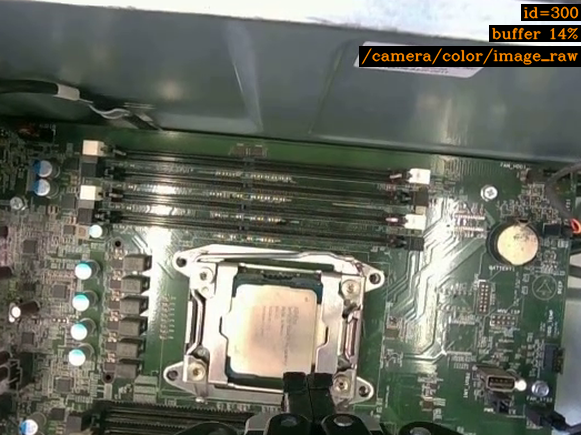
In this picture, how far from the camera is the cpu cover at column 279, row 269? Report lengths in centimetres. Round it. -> 21
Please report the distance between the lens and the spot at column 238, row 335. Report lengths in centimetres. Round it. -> 21
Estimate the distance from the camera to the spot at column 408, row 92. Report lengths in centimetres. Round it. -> 13
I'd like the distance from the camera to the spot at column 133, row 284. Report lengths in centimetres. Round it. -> 20
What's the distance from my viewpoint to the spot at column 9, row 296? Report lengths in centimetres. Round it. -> 21
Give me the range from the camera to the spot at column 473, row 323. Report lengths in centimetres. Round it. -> 22
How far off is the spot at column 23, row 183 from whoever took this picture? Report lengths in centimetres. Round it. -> 21
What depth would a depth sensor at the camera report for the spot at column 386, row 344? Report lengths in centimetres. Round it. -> 22
